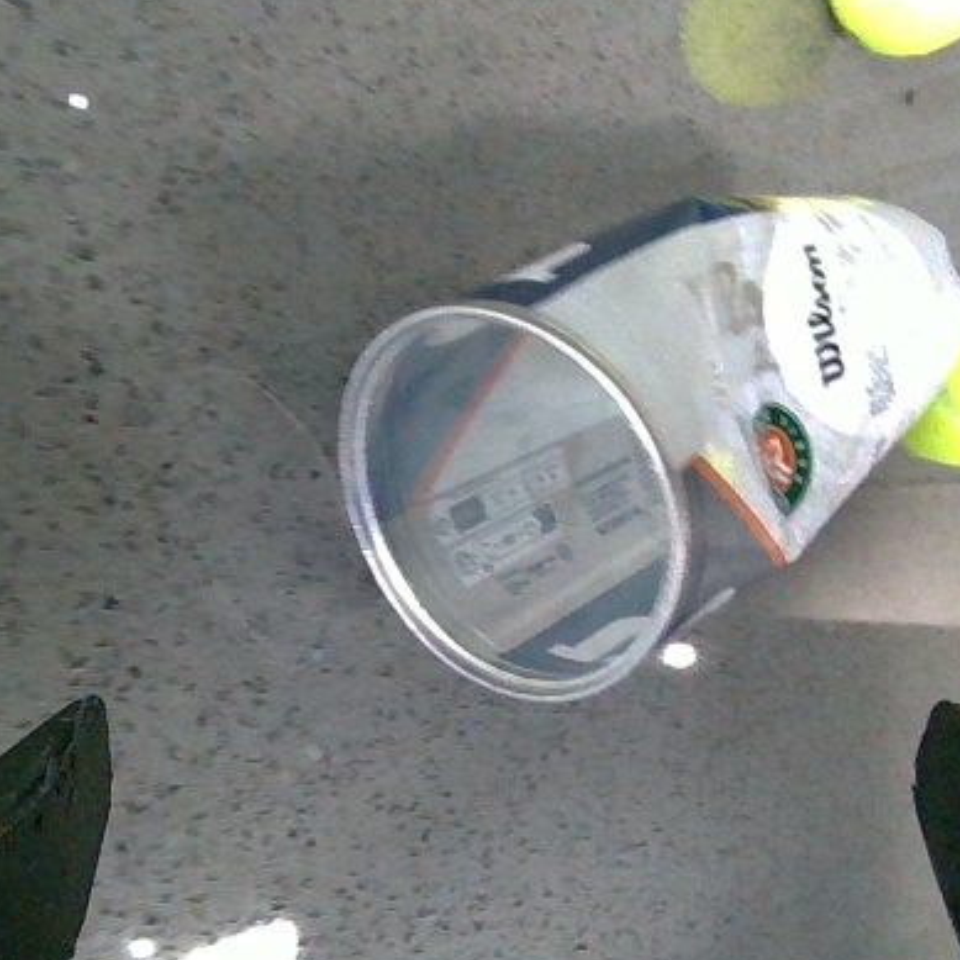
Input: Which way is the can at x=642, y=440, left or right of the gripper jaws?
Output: right
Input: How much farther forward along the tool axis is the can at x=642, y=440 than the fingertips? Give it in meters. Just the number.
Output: 0.072
